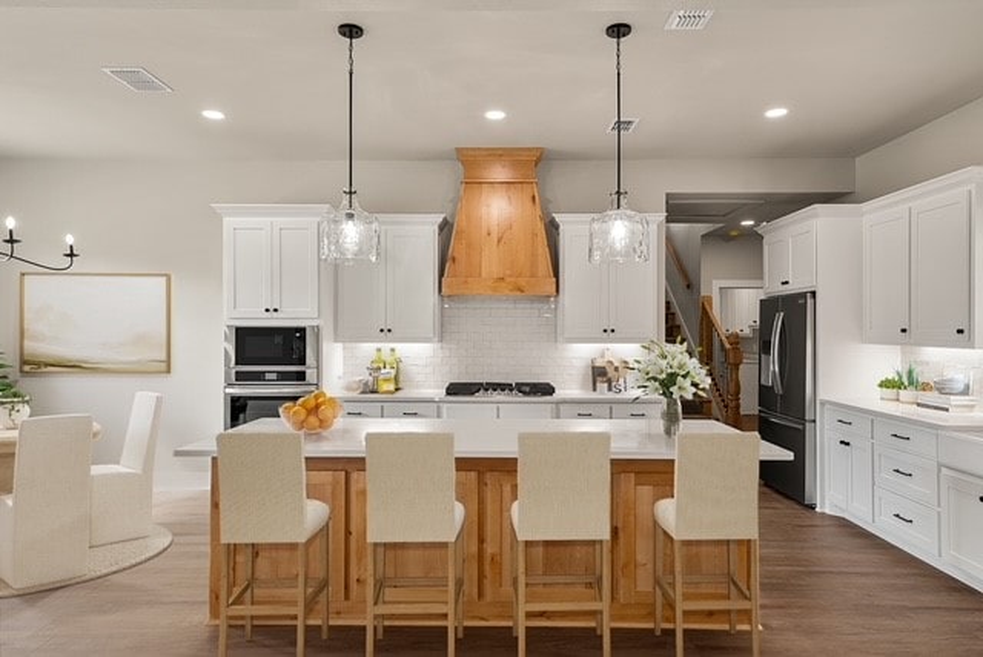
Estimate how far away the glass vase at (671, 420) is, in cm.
325.8
